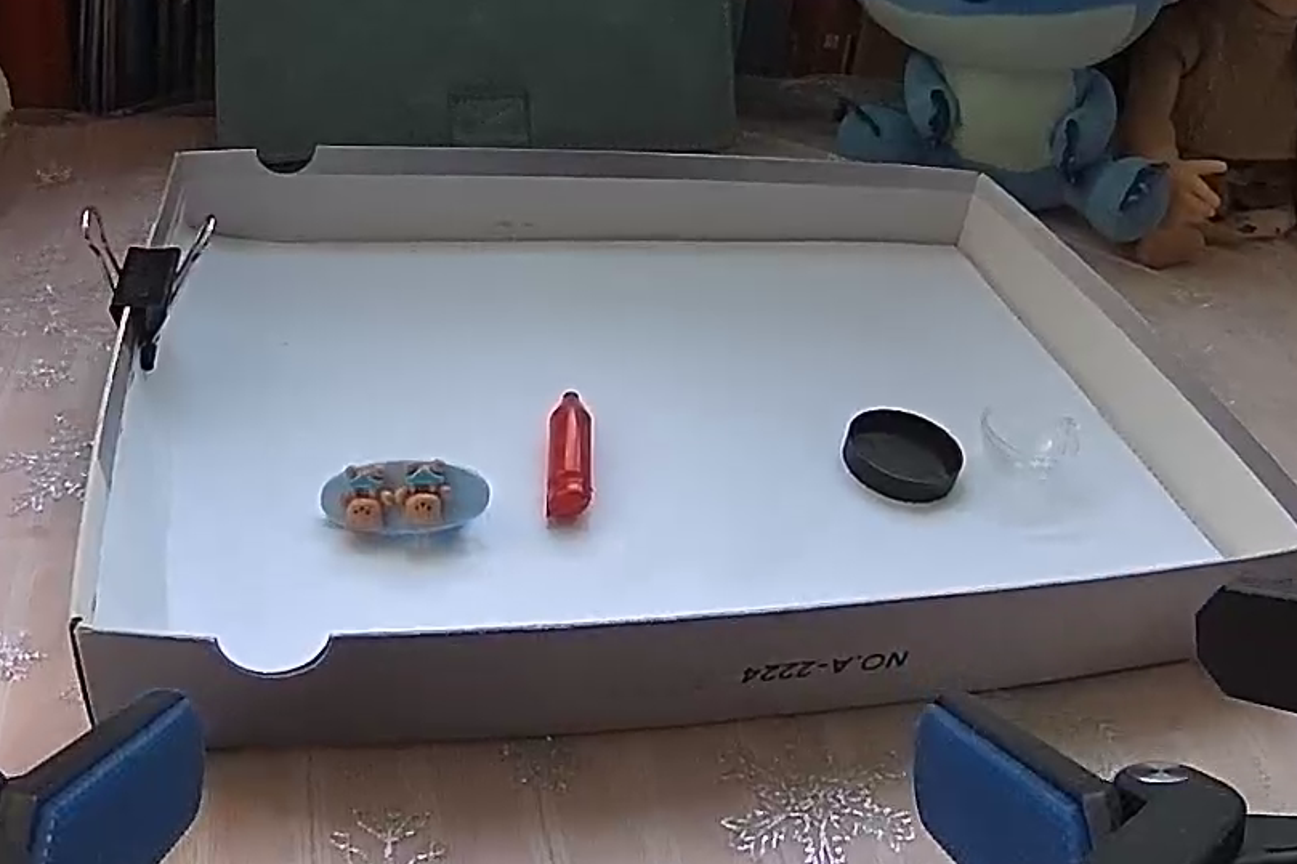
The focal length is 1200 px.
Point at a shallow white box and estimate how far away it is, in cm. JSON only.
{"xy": [382, 305], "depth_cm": 37.5}
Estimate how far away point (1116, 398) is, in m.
0.362
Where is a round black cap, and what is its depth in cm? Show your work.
Pixel: (908, 457)
Edges: (847, 434), (956, 478)
Span in pixels = sqrt((956 - 847)**2 + (478 - 434)**2) = 118 px
True span ~ 3.3 cm
Depth = focal length * true span / span in pixels = 1200 * 3.3 / 118 = 33.6 cm
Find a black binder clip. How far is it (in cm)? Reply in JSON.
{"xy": [141, 276], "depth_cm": 30.8}
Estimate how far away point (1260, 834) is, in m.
0.085
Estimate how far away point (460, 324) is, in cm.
37.0
